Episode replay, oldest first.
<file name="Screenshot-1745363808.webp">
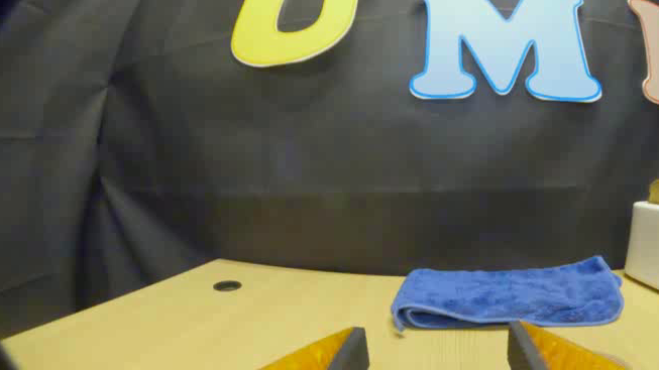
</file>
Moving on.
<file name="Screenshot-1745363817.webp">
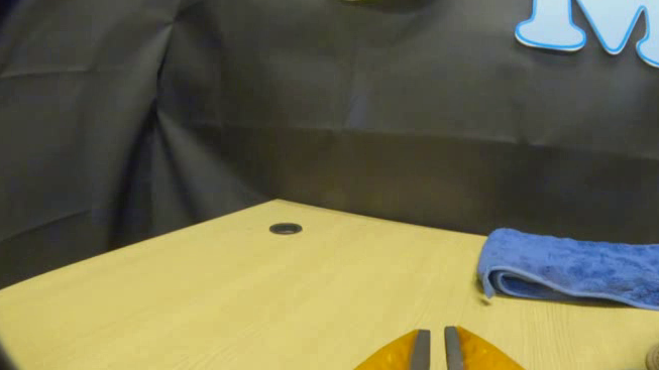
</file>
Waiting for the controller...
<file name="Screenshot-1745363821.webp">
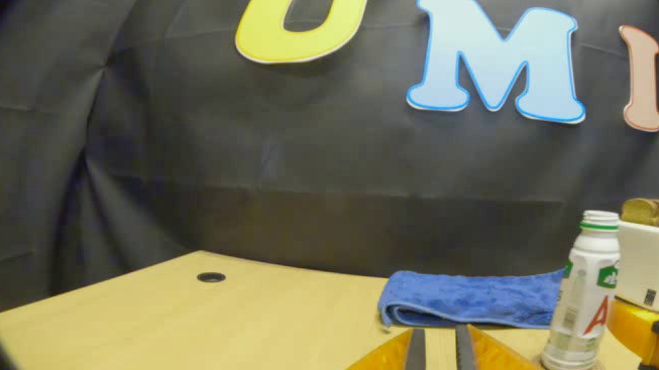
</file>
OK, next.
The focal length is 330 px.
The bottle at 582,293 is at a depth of 8.8 in.
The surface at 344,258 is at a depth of 28.7 in.
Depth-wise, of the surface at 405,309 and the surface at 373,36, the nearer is the surface at 405,309.
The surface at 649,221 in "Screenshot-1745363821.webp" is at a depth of 14.5 in.
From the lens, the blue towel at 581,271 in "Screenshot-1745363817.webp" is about 12.7 in away.
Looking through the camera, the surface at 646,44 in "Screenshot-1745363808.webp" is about 17.2 in away.
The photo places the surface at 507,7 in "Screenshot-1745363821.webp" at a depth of 25.3 in.
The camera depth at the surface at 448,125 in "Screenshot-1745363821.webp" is 26.5 in.
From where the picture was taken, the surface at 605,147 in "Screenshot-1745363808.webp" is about 20.1 in away.
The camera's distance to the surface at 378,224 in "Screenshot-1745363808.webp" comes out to 26.7 in.
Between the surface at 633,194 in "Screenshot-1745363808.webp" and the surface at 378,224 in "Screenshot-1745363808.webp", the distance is 23.2 in.
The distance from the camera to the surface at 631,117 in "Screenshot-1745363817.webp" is 15.6 in.
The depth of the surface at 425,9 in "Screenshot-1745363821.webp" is 27.1 in.
